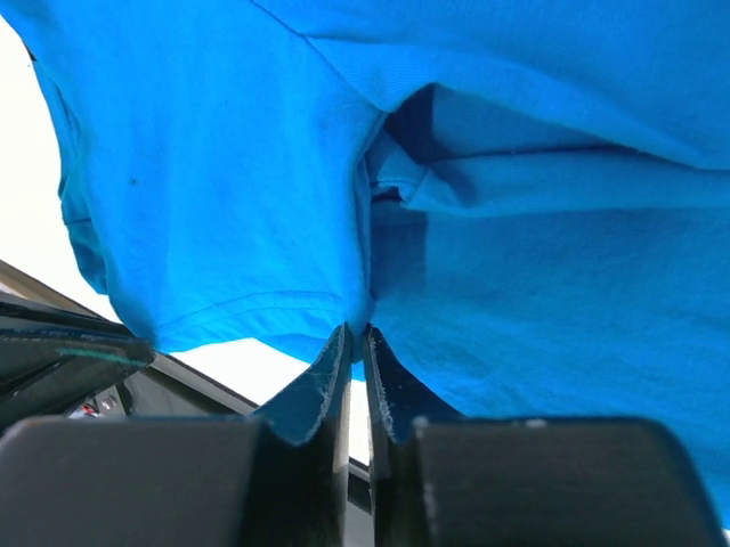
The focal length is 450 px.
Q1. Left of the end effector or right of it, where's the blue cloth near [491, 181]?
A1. right

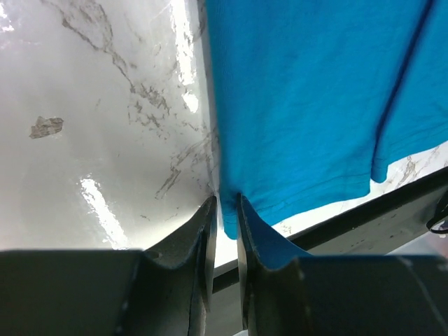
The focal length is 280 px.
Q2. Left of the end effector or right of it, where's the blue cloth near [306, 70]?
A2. right

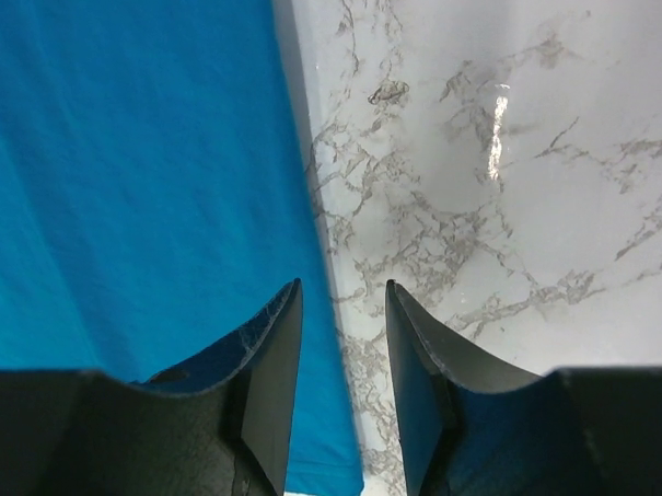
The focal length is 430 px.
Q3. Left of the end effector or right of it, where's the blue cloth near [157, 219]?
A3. left

